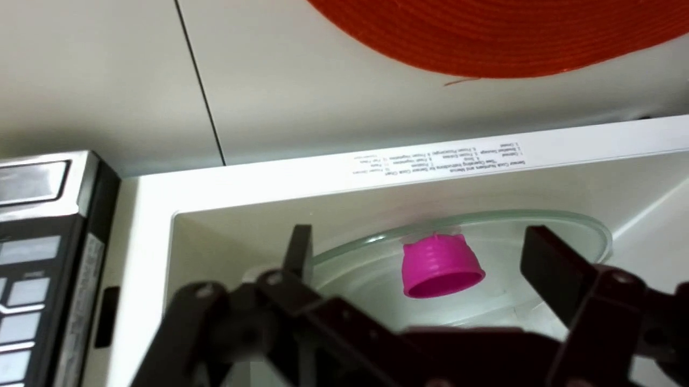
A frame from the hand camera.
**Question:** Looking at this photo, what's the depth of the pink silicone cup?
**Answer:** About 270 millimetres.

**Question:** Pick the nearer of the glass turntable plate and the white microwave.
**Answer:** The white microwave.

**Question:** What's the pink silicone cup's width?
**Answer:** About 54 millimetres.

